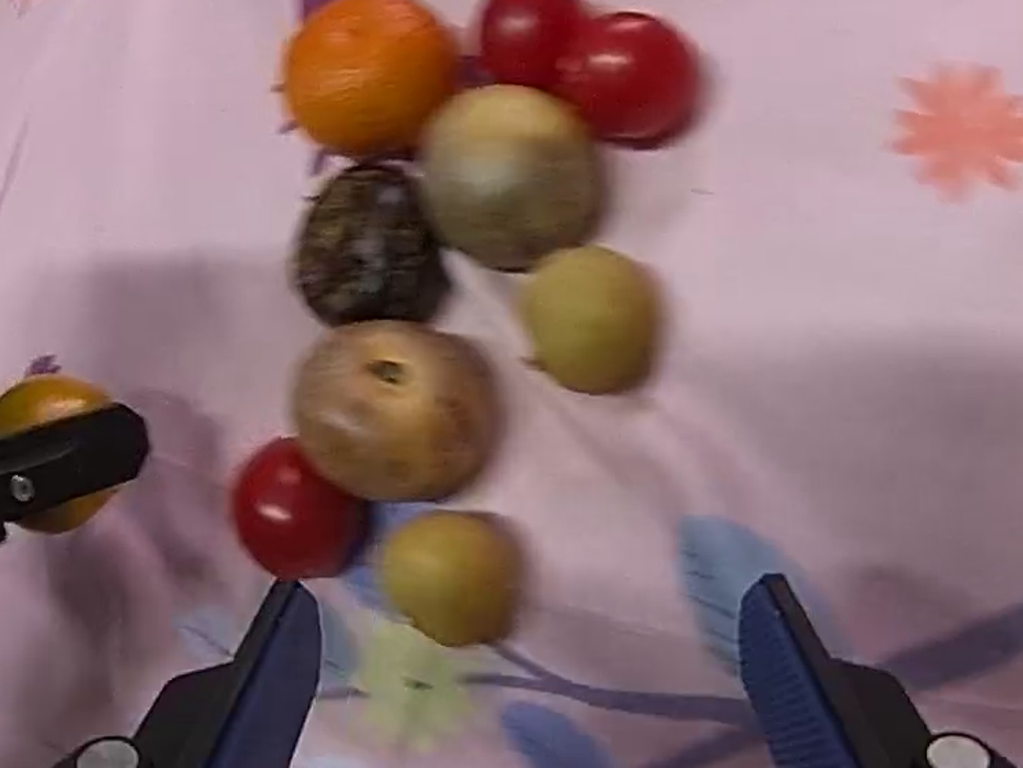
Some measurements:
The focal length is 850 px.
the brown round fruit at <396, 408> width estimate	43 millimeters
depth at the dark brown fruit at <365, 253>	188 millimeters
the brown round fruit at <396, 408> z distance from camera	165 millimeters
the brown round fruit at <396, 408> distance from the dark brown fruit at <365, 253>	43 millimeters
